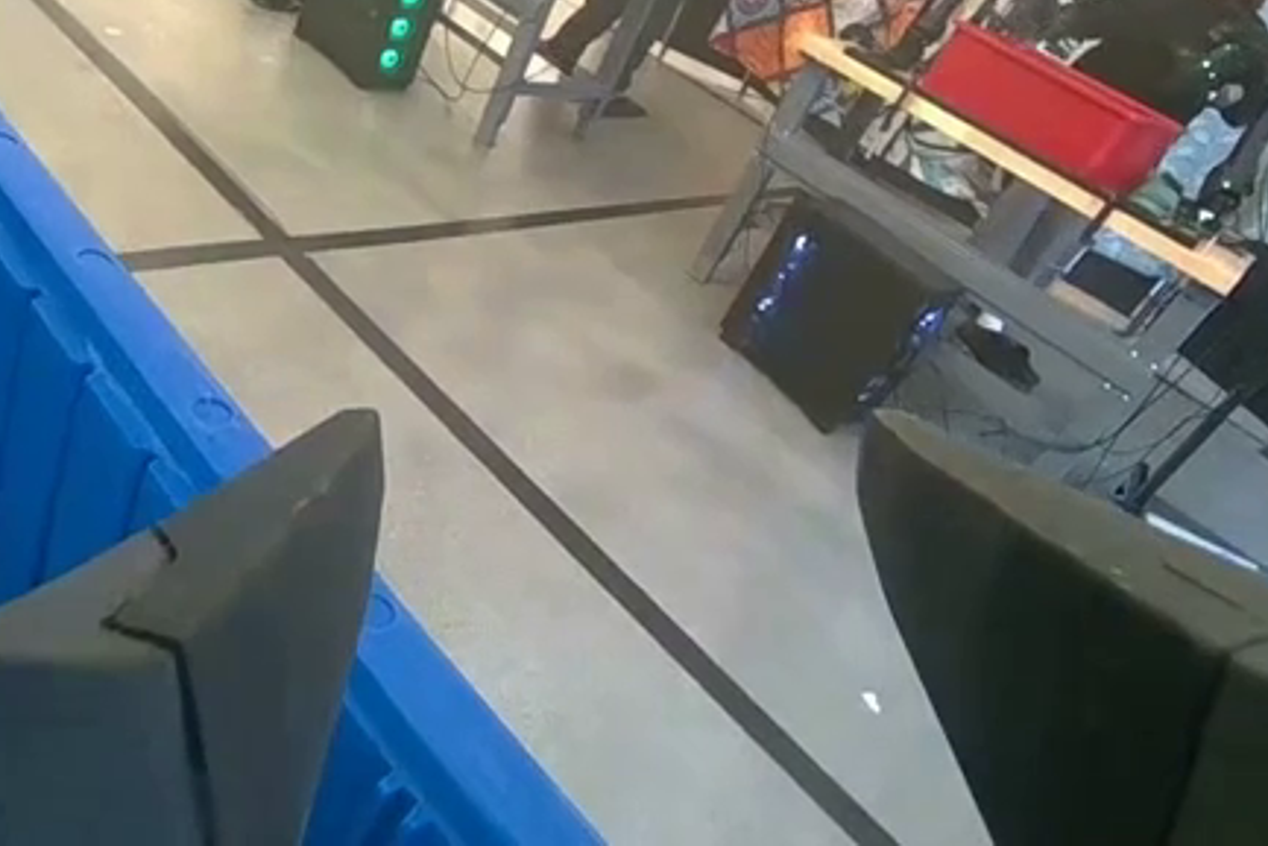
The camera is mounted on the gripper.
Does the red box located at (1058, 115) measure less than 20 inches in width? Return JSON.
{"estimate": true}
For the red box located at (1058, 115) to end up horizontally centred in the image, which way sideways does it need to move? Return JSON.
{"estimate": "left"}
